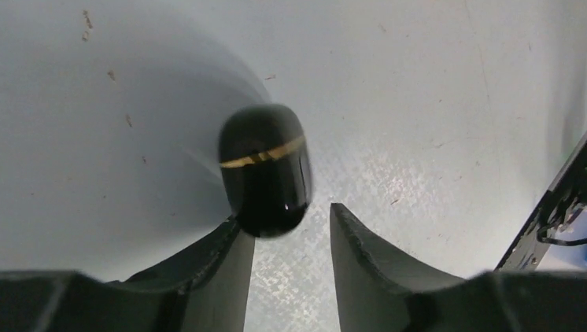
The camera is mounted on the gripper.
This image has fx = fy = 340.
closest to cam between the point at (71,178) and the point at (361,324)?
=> The point at (361,324)
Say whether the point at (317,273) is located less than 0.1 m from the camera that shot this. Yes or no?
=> No
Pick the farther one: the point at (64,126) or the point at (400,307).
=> The point at (64,126)
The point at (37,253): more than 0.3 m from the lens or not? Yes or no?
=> No
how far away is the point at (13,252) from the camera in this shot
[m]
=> About 0.103 m
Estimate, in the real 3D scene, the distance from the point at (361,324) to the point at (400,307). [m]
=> About 0.032 m
